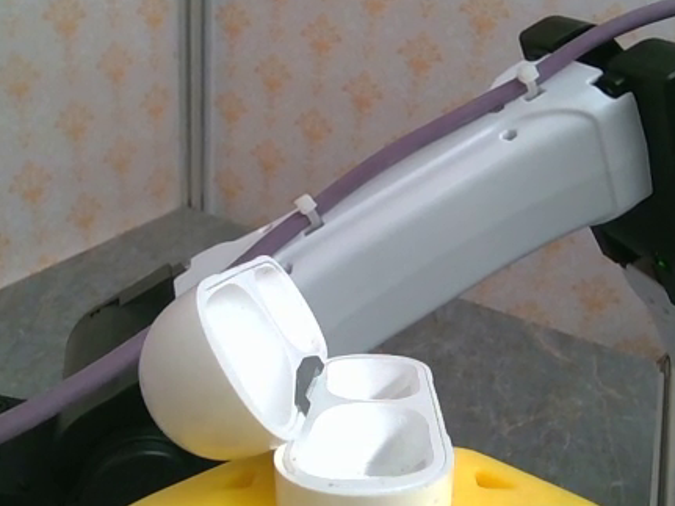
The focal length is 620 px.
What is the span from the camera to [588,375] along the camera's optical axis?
2.212ft

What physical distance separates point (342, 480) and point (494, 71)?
0.734 m

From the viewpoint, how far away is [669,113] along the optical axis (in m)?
0.200

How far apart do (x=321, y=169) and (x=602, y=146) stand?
694 millimetres

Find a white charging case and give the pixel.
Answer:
[367,483]

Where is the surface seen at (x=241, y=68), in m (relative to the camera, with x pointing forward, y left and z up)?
(0.895, 0.137, 0.267)

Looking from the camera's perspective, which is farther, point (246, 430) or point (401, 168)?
point (401, 168)

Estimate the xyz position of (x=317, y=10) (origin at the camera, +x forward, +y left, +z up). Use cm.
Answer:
(81.1, 2.6, 31.9)

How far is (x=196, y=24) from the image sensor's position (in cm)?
87.6

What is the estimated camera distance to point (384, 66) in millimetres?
795

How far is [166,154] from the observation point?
94.1 cm

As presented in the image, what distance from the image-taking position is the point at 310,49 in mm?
834

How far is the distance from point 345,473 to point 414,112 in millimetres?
764

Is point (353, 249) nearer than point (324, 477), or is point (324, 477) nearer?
point (324, 477)

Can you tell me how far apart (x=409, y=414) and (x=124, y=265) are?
2.527 ft

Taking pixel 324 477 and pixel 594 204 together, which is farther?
pixel 594 204

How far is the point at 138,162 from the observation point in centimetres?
89.5

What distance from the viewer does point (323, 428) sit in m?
0.072
